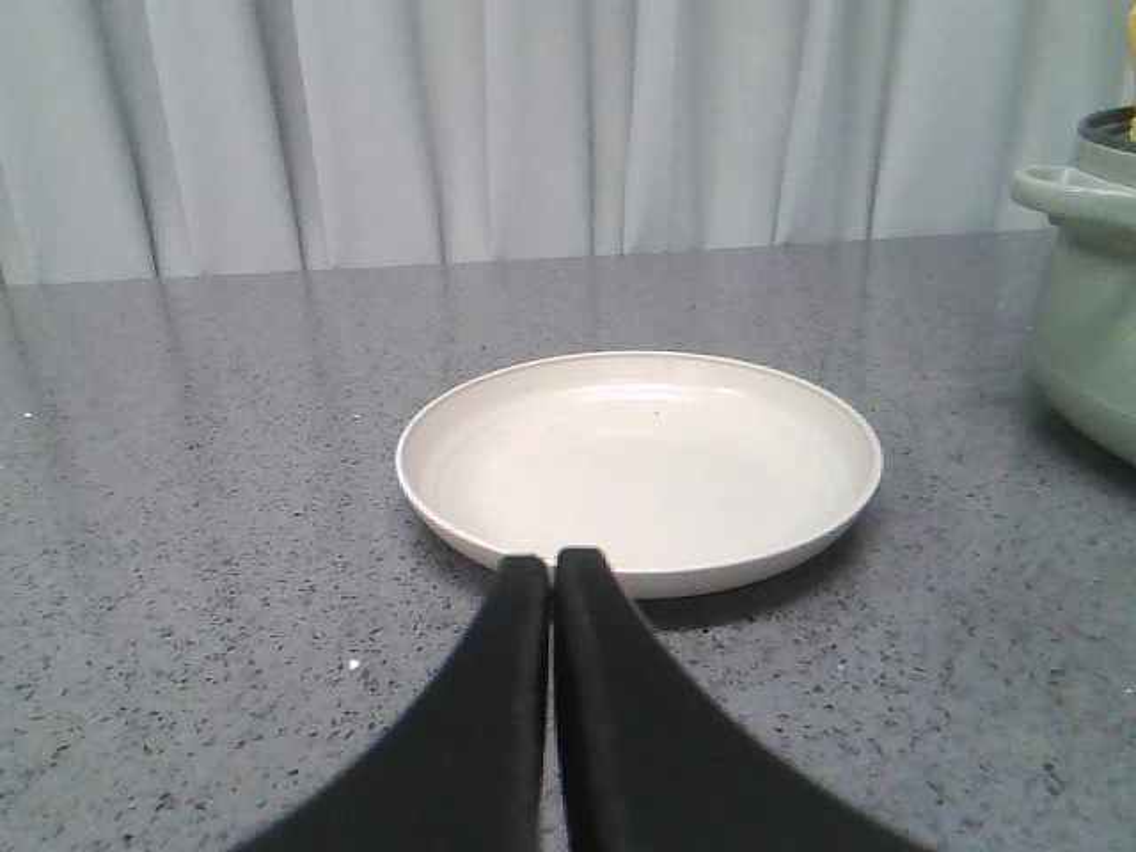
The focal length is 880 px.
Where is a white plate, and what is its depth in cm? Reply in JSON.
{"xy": [639, 462], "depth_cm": 39.6}
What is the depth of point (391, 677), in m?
0.283
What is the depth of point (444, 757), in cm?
7.1
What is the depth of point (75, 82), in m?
0.693
